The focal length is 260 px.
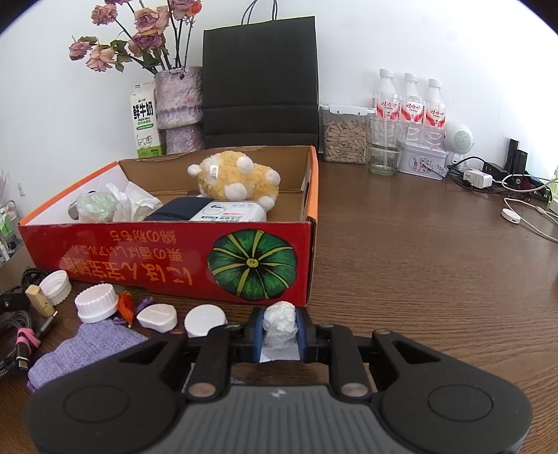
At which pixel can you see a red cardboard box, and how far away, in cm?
[140, 251], 17.2 cm

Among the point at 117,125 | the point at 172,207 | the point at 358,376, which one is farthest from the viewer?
the point at 117,125

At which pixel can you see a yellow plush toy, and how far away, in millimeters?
[237, 182], 243 millimeters

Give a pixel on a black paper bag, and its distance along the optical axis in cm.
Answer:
[260, 84], 45.6 cm

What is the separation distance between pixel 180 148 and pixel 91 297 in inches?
20.02

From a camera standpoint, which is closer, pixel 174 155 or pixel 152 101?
pixel 174 155

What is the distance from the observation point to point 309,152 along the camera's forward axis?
32.4 cm

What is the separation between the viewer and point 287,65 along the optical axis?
421 mm

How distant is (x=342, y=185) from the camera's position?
1.323 feet

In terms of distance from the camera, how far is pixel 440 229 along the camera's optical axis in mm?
285

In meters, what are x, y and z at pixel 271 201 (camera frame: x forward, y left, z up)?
(0.288, 0.009, 0.057)

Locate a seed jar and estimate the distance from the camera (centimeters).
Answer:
[345, 134], 48.8 centimeters

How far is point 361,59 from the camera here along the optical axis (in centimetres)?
46.3

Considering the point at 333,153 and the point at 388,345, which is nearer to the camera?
the point at 388,345

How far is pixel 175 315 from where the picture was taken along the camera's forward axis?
169 mm

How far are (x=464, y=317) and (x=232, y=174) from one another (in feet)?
0.804

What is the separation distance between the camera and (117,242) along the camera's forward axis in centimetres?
17.0

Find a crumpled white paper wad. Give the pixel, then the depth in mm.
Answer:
(280, 323), 114 mm

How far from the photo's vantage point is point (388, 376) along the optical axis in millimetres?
68

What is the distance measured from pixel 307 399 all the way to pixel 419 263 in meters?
0.222

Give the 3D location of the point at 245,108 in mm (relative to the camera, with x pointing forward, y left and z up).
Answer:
(489, 73, 307)

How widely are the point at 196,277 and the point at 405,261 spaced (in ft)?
0.628
